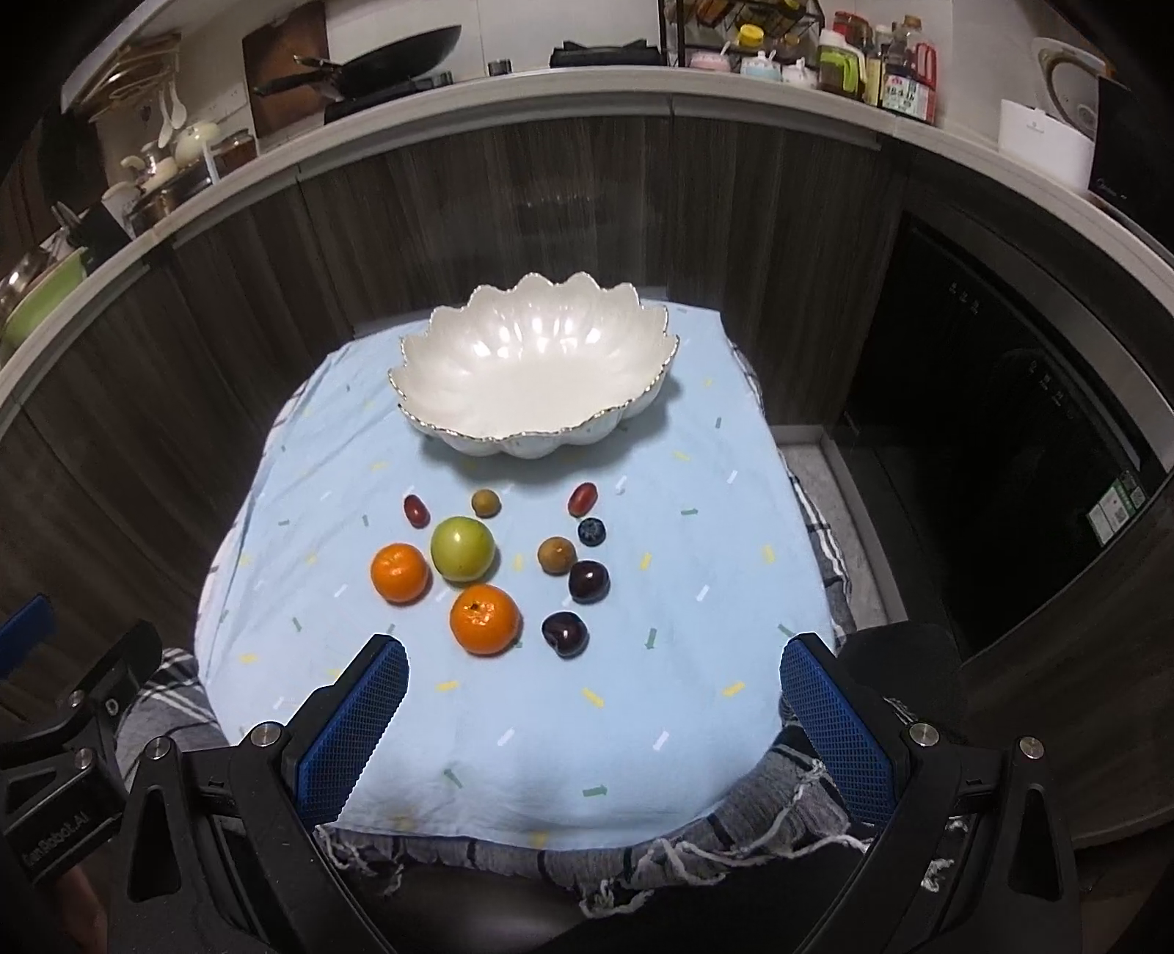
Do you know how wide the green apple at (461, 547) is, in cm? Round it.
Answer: 5cm.
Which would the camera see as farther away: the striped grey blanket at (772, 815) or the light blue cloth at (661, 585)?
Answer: The light blue cloth.
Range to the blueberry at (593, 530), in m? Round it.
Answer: 0.35m.
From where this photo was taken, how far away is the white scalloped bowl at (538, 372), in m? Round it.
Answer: 0.49m.
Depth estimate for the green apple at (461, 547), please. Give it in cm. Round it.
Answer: 31cm.
